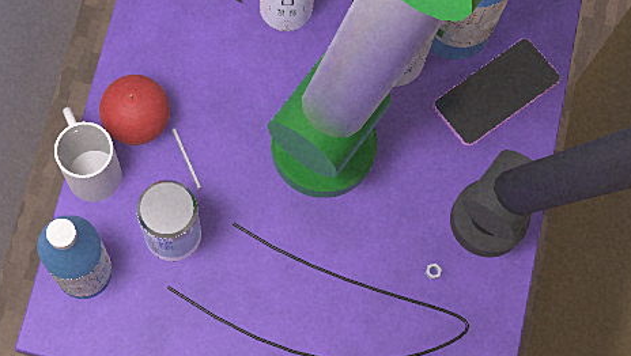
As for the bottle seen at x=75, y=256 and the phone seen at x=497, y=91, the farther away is the phone.
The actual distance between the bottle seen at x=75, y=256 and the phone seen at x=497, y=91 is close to 0.55 meters.
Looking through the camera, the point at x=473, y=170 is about 1.49 meters away.
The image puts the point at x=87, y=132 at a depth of 1.40 meters.
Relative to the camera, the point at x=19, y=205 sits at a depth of 2.40 meters.
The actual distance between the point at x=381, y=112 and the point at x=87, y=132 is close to 0.33 meters.
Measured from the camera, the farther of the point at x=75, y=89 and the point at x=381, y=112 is the point at x=75, y=89.
